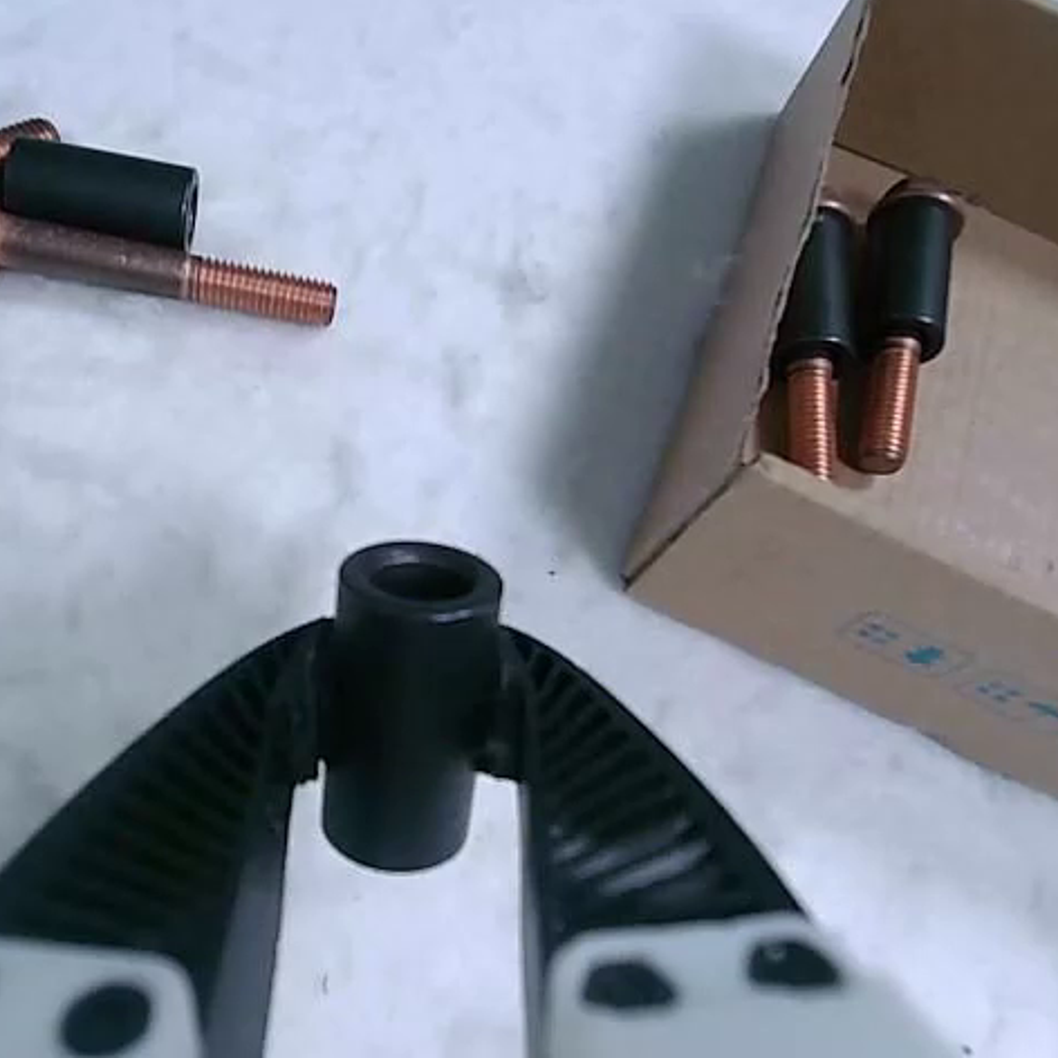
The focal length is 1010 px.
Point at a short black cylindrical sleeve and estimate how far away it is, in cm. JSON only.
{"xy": [409, 790], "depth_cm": 12.3}
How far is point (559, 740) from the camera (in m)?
0.108
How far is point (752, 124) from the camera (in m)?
0.263
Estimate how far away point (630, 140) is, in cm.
25.2
